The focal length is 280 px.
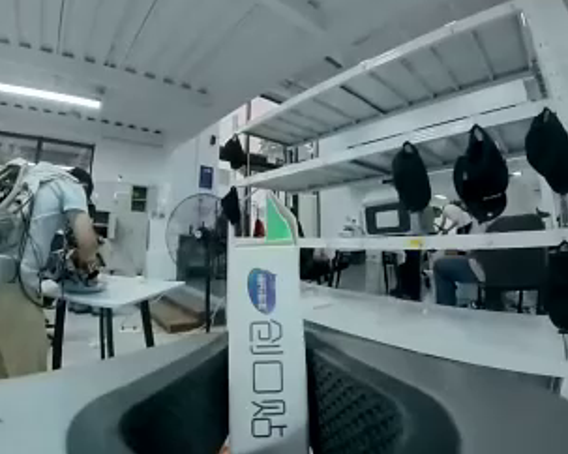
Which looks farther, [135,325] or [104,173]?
[104,173]

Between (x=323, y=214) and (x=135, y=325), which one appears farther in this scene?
(x=323, y=214)

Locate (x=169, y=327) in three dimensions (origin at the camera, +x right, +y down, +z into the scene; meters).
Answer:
(-1.197, 1.090, 2.843)

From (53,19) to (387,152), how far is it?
2993 mm

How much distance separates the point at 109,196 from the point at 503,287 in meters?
4.872

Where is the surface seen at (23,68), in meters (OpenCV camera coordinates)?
(-2.994, -1.732, 2.175)

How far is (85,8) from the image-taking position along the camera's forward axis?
164.1 centimetres

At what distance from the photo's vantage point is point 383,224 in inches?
54.30

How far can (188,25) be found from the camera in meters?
2.084

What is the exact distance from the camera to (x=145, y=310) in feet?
5.064

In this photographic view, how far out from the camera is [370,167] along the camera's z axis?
156.9cm

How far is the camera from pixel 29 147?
11.325 ft

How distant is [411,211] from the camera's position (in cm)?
109.7

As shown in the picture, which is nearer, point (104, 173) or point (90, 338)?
point (90, 338)

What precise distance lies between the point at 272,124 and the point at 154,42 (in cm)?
160.9

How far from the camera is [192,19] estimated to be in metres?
2.015

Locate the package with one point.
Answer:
(267, 436)

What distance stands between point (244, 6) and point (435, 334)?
2.603m
